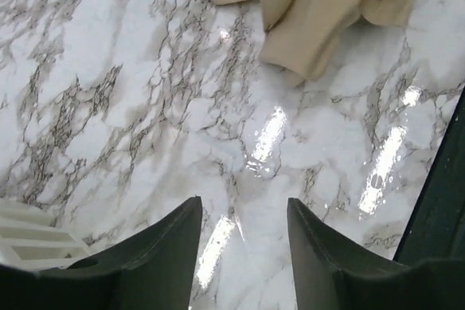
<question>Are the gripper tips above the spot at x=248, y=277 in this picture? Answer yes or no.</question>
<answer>yes</answer>
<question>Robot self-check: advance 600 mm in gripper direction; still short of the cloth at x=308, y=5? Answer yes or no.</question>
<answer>no</answer>
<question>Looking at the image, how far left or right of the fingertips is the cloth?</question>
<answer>right by 61 mm</answer>
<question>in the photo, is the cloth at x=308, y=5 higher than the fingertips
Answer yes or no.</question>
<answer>yes</answer>
